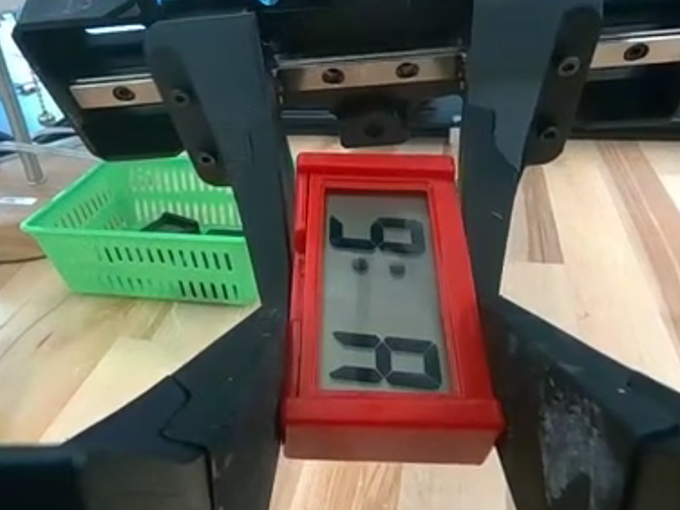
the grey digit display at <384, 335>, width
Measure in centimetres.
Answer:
It measures about 2.1 centimetres.
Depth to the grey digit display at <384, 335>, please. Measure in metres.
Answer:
It's 0.102 metres away.
